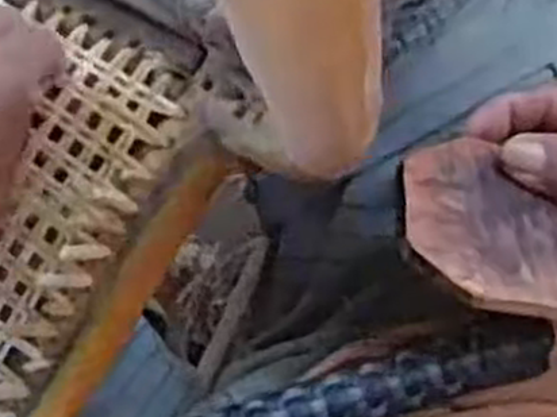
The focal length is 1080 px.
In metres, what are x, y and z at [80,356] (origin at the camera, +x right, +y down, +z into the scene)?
(-0.078, 0.059, 0.422)

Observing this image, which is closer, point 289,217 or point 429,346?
point 429,346

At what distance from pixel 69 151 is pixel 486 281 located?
16.9cm

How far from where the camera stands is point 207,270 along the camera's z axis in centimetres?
88.7

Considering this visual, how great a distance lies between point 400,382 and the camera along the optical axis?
0.433 m

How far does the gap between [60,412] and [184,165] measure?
4.50 inches

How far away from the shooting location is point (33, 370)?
16.44 inches

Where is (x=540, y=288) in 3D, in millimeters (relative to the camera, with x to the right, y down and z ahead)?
(97, 30, 403)

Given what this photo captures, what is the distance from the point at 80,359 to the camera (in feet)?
1.386

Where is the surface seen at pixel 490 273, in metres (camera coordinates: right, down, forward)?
(0.078, 0.024, 0.402)

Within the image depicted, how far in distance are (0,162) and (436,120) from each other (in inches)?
7.23

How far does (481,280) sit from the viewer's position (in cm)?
40.0

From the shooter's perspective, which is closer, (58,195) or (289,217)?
(58,195)

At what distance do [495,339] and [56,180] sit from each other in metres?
0.189

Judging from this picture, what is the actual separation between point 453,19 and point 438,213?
95 mm

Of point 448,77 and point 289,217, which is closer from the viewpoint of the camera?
point 448,77

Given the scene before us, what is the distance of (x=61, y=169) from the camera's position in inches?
16.78

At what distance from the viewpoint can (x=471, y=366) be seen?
1.446 ft

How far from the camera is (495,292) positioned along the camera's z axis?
0.400m

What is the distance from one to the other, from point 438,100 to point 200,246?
451 millimetres

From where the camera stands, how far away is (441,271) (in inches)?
15.53
